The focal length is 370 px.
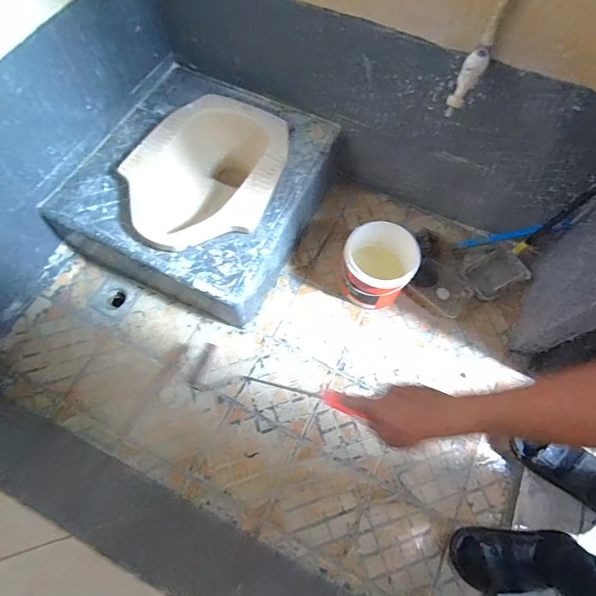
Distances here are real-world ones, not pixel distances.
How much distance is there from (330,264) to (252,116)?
18.15 inches

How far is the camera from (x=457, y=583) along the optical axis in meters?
0.797

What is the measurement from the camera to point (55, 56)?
0.838m

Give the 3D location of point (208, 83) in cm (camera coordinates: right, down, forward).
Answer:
(-27.0, -64.4, 112.4)

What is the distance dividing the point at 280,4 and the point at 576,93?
0.670 m

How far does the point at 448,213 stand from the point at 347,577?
0.991 meters

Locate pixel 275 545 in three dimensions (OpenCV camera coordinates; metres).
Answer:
(-0.050, 0.545, 0.822)

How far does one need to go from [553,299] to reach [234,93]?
1.051 m

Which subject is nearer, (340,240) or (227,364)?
(227,364)

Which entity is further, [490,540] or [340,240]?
[340,240]

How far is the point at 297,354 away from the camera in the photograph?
1.014 metres

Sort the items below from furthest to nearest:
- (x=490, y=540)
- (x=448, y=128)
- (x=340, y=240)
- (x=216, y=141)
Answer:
(x=340, y=240)
(x=216, y=141)
(x=448, y=128)
(x=490, y=540)

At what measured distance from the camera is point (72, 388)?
0.958 m

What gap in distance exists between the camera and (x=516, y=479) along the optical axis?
87.7 centimetres

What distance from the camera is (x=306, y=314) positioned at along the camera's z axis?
1.063 m

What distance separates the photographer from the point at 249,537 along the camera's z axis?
823 mm

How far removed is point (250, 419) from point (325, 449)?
19.9 centimetres

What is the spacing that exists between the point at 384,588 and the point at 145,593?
0.624 metres

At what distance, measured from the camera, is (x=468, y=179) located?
1010 millimetres

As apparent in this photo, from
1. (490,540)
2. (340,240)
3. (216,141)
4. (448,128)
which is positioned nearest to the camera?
(490,540)

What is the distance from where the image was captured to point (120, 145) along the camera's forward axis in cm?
103.0

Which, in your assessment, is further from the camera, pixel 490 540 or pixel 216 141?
pixel 216 141

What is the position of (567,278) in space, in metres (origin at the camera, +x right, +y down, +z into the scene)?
(0.647, -0.046, 0.898)
